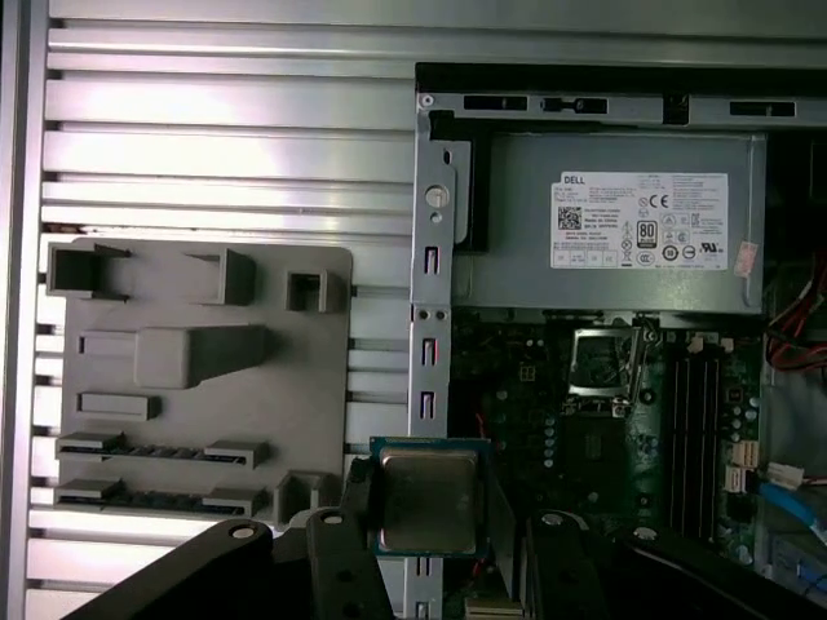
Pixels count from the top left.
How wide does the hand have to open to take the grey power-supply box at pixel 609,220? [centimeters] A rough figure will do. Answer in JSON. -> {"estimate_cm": 8}
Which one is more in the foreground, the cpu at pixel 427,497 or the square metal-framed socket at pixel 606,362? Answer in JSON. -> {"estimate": "cpu"}
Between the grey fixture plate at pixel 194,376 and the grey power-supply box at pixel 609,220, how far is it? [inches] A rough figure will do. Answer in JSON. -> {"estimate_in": 8}
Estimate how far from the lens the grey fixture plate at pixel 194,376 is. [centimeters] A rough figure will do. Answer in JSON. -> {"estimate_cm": 25}
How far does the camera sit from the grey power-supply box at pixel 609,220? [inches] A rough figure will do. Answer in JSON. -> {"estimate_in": 9}
